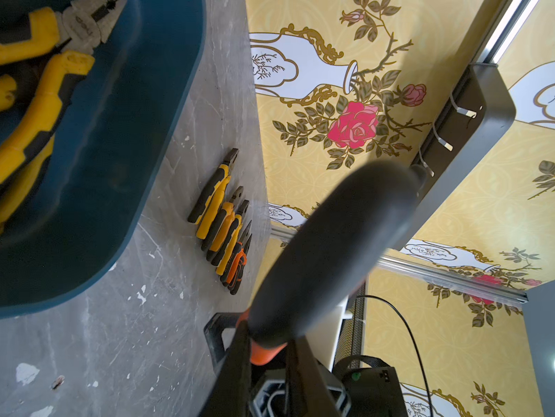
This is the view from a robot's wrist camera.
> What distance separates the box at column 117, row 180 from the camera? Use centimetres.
17.1
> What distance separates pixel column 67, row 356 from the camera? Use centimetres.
20.3
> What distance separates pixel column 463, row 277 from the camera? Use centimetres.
90.9
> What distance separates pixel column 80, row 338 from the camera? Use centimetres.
21.2
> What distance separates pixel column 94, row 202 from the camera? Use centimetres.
16.8
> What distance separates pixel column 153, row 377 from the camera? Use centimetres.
34.3
